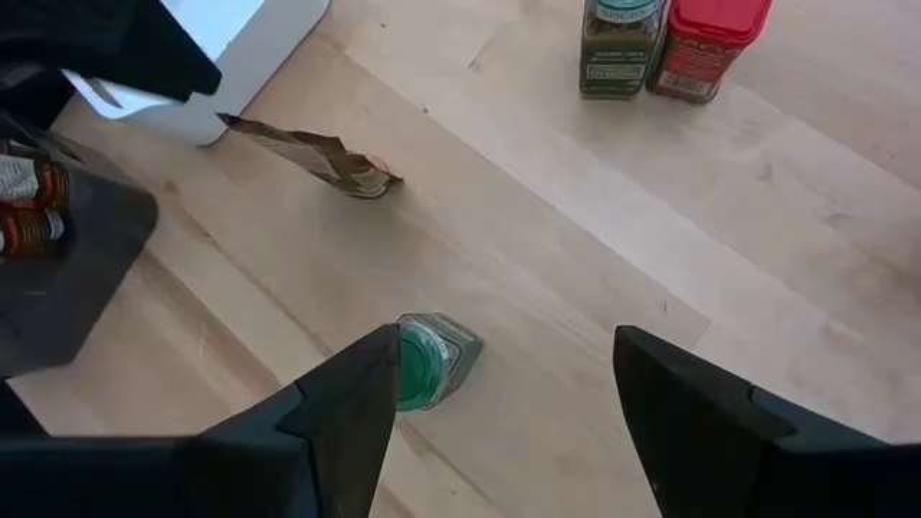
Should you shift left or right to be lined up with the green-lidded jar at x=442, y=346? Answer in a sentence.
Horizontally, the green-lidded jar at x=442, y=346 is offset from the gripper to the left.

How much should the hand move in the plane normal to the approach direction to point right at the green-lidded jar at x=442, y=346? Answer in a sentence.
The sideways and vertical offset from the gripper's axis to the green-lidded jar at x=442, y=346 is 21mm to the left and 68mm down.

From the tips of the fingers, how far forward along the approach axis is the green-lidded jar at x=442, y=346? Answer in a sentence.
Depth-wise, along the approach, the green-lidded jar at x=442, y=346 lies in front of the fingers by 111mm.

